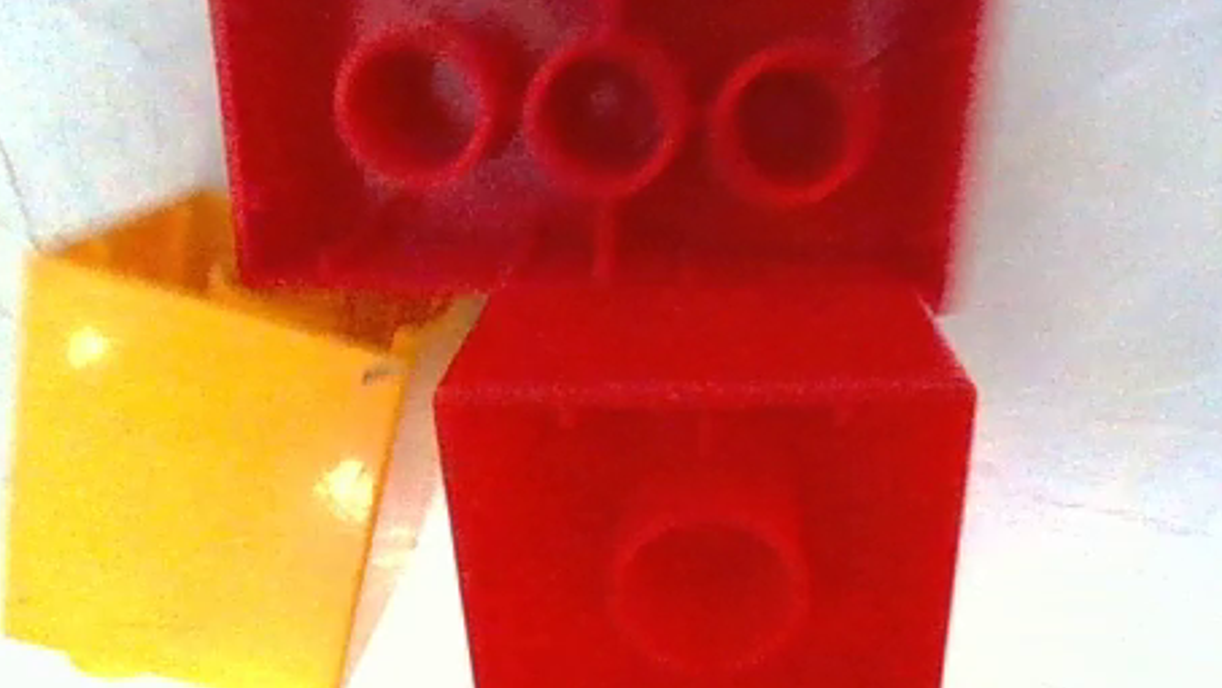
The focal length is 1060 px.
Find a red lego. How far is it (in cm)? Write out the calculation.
Position in the image: (468, 101)
Edge pixels: (223, 90), (964, 129)
Size in the image = √((964 − 223)² + (129 − 90)²) = 742 px
True size ≈ 6.2 cm
Distance = focal length × true size / size in the image = 1060 × 6.2 / 742 = 8.9 cm
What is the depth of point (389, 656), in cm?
13.5
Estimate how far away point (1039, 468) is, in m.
0.126
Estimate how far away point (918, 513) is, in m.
0.071
